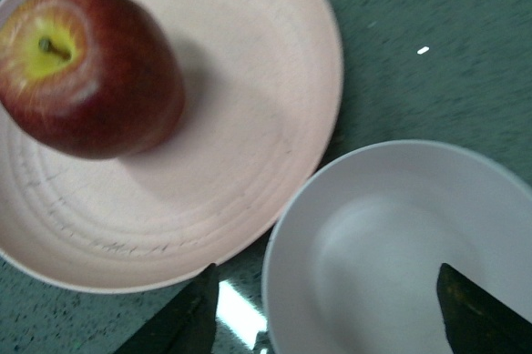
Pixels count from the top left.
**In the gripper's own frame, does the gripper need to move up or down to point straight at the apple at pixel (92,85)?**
In the gripper's frame, pointing straight at the apple at pixel (92,85) requires the gripper to move up.

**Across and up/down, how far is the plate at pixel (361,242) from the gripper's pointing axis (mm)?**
Move the gripper 28 mm right and 48 mm down.

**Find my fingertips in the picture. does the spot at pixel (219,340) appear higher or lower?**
In the picture, the spot at pixel (219,340) appears lower than the fingertips.

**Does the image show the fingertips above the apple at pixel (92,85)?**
No.

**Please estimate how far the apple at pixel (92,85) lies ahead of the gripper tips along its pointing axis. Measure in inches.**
Something like 2.9 in.

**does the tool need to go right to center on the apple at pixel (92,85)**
No

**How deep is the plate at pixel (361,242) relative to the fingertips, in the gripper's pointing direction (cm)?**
Around 7.4 cm forward.

